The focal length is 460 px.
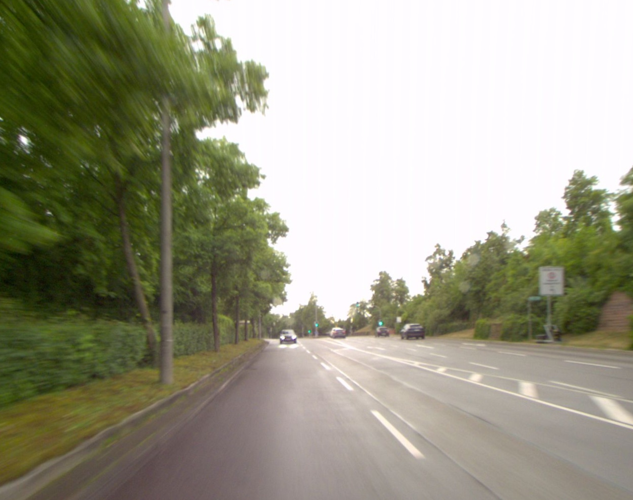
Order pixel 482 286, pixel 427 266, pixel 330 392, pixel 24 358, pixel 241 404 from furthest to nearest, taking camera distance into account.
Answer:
pixel 427 266
pixel 482 286
pixel 330 392
pixel 241 404
pixel 24 358

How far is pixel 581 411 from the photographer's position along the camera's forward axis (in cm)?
825

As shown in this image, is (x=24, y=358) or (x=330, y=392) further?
(x=330, y=392)

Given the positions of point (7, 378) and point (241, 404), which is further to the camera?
point (241, 404)

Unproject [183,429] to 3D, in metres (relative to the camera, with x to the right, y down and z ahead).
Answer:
(-2.18, 2.90, 6.95)

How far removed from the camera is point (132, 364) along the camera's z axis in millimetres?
10699

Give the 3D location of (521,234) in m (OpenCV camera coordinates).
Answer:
(18.48, -1.07, 43.58)

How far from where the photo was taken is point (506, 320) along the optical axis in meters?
33.1

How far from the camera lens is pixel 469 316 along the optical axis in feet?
156

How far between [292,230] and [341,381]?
1029 cm

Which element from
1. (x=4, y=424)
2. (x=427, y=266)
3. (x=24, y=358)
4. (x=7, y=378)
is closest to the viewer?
(x=4, y=424)

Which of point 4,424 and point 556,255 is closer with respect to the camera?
point 4,424

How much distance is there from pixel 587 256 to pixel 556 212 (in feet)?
127

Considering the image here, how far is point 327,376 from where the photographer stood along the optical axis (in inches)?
594

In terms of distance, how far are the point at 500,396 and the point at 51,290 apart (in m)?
14.7

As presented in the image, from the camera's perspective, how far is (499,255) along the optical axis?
42.7 metres

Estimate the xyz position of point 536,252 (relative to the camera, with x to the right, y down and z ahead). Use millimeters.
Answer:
(15738, 403, 34322)

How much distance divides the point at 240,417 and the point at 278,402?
5.67 feet

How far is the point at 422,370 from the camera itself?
1611 cm

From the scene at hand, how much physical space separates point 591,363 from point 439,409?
35.6 feet

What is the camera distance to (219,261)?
66.7 ft

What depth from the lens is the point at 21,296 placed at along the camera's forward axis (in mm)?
14961

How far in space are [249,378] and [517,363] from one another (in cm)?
1038
